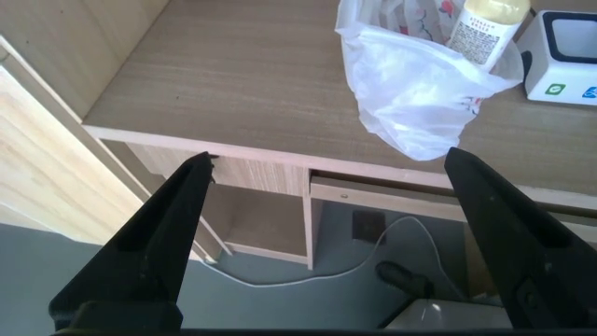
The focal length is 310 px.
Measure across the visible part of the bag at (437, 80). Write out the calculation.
Physical span ≈ 21.6 cm
Endpoints: (347, 80), (521, 80)
Apparent span = 521 - 347 = 174 px
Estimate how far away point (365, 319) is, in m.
0.906
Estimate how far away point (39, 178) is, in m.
0.569
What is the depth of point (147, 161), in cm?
50.9
